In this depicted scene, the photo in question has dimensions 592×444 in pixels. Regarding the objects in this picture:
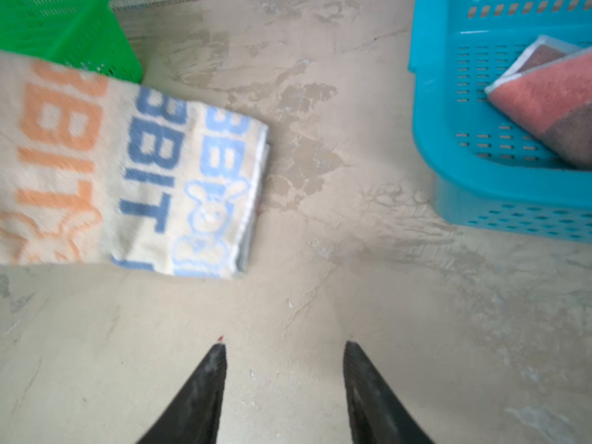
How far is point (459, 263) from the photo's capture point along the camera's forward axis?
0.18m

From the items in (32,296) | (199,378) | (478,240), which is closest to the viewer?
(199,378)

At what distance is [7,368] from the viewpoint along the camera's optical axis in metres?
0.22

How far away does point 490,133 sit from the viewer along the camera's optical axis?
21.2 centimetres

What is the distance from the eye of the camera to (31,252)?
0.567 ft

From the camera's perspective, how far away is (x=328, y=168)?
23.1 centimetres

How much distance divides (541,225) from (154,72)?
0.44 metres

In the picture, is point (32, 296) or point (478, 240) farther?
point (32, 296)

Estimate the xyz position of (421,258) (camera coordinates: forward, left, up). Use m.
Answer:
(0.189, -0.092, -0.025)

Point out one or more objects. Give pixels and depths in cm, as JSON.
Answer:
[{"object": "coral towel", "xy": [579, 100], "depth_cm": 17.1}]

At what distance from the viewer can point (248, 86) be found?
29.3cm

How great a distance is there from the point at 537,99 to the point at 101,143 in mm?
322

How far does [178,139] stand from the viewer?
0.695ft

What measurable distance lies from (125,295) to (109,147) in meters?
0.12

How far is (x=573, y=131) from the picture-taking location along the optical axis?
17.3cm

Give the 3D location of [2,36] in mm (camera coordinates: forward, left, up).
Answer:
(376, 475, 280)

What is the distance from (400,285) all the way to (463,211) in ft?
0.20

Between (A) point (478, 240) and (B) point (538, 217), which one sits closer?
(B) point (538, 217)
